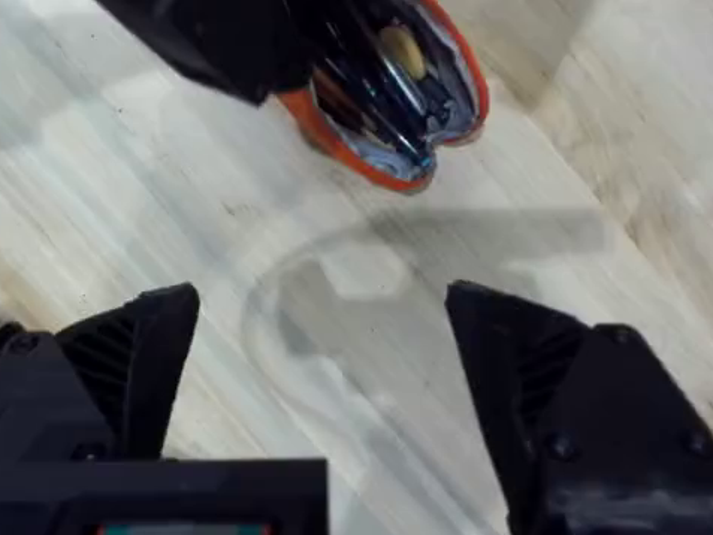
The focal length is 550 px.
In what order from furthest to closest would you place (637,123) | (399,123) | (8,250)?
(8,250), (637,123), (399,123)

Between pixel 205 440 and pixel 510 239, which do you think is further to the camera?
pixel 205 440

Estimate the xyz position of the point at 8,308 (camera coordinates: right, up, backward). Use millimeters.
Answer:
(-286, -34, -432)

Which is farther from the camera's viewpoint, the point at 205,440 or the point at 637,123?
the point at 205,440

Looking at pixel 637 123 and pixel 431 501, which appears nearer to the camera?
pixel 637 123

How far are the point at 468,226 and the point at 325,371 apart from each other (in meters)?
0.156

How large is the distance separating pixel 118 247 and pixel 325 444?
0.744ft

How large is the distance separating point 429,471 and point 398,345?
0.341 ft

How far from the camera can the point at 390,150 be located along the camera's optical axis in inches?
14.25

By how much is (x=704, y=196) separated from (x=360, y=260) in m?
0.245

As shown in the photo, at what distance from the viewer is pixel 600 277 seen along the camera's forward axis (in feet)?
1.345

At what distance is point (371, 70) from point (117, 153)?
205mm

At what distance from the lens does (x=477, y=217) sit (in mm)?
408

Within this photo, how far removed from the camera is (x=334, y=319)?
0.423 meters

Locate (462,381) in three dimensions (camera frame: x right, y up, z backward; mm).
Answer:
(80, -87, -425)

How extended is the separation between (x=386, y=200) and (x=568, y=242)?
0.135 metres

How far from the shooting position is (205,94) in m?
0.402

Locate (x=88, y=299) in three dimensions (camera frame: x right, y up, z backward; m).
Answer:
(-0.216, -0.026, -0.428)

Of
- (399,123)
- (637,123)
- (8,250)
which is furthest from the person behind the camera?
(8,250)

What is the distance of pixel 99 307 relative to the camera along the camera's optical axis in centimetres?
42.9

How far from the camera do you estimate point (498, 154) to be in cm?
40.1

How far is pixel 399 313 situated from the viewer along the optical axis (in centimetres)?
42.0

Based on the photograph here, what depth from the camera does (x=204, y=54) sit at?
0.175 metres
